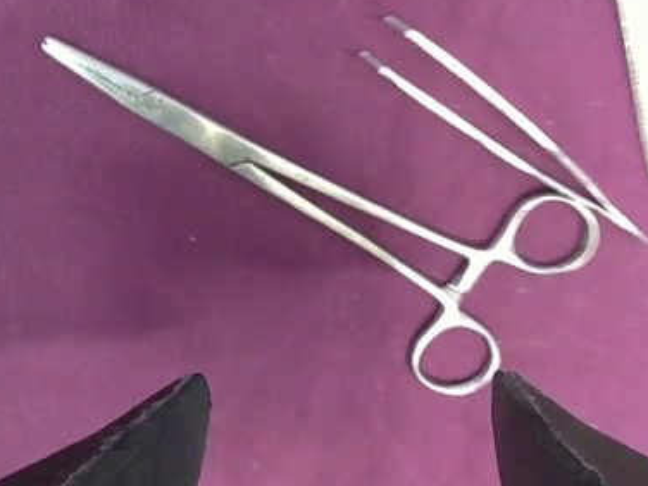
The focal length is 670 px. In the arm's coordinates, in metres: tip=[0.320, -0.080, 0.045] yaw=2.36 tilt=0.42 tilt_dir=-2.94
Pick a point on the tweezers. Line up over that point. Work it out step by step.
Tweezers: pixel (519, 116)
Spot straight below the gripper: (326, 307)
Gap right in the picture ≈ 0.050 m
Gap up in the picture ≈ 0.048 m
Picture right, in the arm's axes = (cos(yaw), sin(yaw)) = (cos(2.36), sin(2.36)) = (-0.710, 0.704)
Picture up, in the arm's axes = (-sin(yaw), cos(yaw)) = (-0.704, -0.710)
Move = gap right × picture right + gap up × picture up = 0.050 × (-0.710, 0.704) + 0.048 × (-0.704, -0.710) = (-0.069, 0.001) m
Goal = tip + move = (0.320, -0.080) + (-0.069, 0.001) = (0.251, -0.079) m
Distance to move = √((-0.069)² + 0.001²) = 0.069 m
Already lined up (within 0.02 m)? 0.069 ≥ 0.02, so no
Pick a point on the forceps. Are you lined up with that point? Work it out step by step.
Forceps: pixel (343, 205)
Spot straight below the gripper: (326, 307)
Gap right in the picture ≈ 0.006 m
Gap up in the picture ≈ 0.028 m
Picture right, in the arm's axes = (cos(yaw), sin(yaw)) = (cos(2.36), sin(2.36)) = (-0.710, 0.704)
Picture up, in the arm's axes = (-sin(yaw), cos(yaw)) = (-0.704, -0.710)
Move = gap right × picture right + gap up × picture up = 0.006 × (-0.710, 0.704) + 0.028 × (-0.704, -0.710) = (-0.024, -0.016) m
Goal = tip + move = (0.320, -0.080) + (-0.024, -0.016) = (0.296, -0.096) m
Distance to move = √((-0.024)² + (-0.016)²) = 0.029 m
Lined up (within 0.02 m)? 0.029 ≥ 0.02, so no
